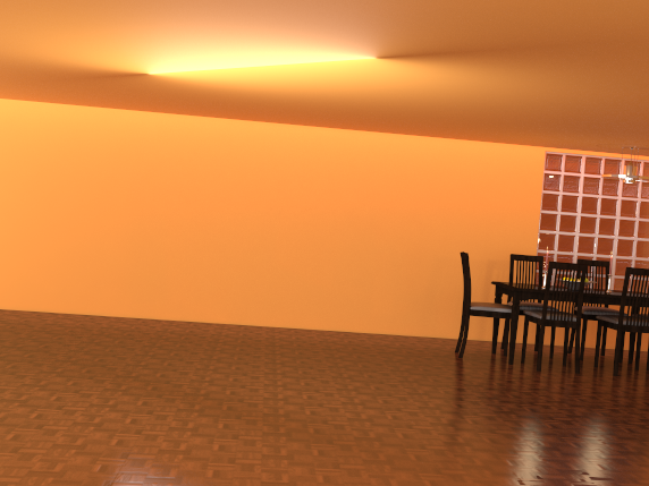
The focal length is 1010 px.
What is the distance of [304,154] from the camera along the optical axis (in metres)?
8.68

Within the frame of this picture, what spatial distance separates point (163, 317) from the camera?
8.66 m

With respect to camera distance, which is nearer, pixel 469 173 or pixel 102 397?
pixel 102 397

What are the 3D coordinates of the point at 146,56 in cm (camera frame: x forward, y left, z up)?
(497, 86, 91)

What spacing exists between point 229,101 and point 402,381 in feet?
7.20

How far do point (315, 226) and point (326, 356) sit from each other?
70.9 inches

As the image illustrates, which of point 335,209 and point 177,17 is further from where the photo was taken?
point 335,209

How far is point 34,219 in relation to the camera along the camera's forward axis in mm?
8571

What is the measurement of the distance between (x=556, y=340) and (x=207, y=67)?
15.9 ft

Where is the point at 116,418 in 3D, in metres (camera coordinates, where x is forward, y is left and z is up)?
(4.69, 0.96, -0.81)

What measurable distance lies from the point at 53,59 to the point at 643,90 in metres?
3.03

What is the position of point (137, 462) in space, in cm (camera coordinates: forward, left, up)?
(393, 72, -85)

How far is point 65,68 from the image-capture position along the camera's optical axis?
577 cm

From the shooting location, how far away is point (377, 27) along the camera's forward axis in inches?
145

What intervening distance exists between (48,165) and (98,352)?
8.29 ft

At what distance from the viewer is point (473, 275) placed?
879cm

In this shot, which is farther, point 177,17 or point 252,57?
point 252,57

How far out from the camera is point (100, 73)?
5.84 meters

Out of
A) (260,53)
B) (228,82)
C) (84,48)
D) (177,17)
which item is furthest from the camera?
(228,82)

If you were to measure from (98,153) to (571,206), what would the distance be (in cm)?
411

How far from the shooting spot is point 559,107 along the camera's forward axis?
5558 mm

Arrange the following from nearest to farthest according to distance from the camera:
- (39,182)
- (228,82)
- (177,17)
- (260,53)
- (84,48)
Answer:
(177,17)
(260,53)
(84,48)
(228,82)
(39,182)

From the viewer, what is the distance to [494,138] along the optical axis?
7.96 m
